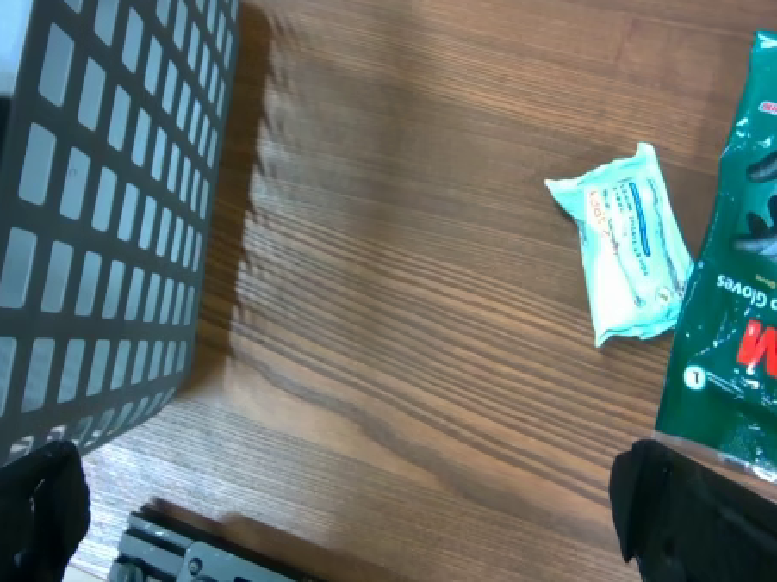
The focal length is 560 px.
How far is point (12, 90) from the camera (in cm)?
16.8
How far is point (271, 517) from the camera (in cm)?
39.4
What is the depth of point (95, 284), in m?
0.239
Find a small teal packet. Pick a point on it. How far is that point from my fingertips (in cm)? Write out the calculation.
Where the fingertips would meet: at (352, 471), depth ≈ 9.5 cm
Small teal packet: at (638, 264), depth ≈ 35.7 cm
Forward = object depth - fingertip depth = 35.7 - 9.5 = 26.2 cm
Right of the fingertips ≈ 18.1 cm
Down from the fingertips ≈ -3.9 cm
Straight-line distance = √(forward² + right² + down²) = √(26.2² + 18.1² + (-3.9)²) = 32.1 cm
